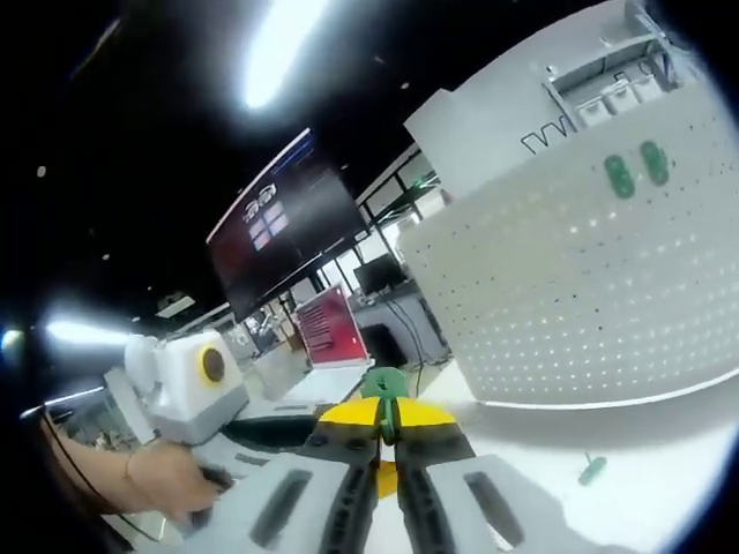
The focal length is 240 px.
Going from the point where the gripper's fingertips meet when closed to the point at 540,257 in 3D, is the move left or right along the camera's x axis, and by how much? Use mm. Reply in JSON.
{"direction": "right", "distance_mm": 172}

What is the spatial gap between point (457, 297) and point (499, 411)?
0.245 m

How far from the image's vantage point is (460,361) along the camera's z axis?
421 mm

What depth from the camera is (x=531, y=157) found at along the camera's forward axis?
0.200 meters

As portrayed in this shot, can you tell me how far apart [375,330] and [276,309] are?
112.52 inches

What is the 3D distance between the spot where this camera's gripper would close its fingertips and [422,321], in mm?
2476

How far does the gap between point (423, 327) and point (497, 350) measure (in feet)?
7.413

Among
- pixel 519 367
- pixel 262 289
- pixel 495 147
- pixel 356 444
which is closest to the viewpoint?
pixel 356 444

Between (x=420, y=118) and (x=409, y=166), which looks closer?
(x=420, y=118)

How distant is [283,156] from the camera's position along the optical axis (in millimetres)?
576

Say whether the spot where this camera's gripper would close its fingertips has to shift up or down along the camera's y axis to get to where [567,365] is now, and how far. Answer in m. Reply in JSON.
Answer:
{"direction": "down", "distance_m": 0.060}

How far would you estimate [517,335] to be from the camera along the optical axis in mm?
309

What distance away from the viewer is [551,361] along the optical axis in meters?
0.279

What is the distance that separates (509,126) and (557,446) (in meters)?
2.770

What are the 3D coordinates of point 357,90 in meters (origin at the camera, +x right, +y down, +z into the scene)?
(-0.256, -1.865, 1.809)

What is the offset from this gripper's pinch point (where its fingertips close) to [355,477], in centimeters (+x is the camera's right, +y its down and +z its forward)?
(-1.9, -0.4, -7.9)

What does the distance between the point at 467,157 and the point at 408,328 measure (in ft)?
6.651

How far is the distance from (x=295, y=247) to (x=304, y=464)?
630mm

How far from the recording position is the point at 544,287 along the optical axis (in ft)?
0.830

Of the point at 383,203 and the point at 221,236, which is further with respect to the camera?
the point at 383,203

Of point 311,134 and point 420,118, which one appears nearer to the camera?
point 311,134

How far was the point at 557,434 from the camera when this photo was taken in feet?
0.807

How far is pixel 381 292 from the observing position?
304.7 centimetres

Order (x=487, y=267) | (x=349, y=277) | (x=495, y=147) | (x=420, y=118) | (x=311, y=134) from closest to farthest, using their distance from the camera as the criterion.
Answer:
(x=487, y=267) → (x=311, y=134) → (x=495, y=147) → (x=420, y=118) → (x=349, y=277)

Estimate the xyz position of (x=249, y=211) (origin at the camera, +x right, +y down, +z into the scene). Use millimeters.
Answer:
(-411, -221, 649)

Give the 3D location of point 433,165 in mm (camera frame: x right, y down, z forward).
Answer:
(599, -1423, 2667)

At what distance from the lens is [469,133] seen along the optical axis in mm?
2228
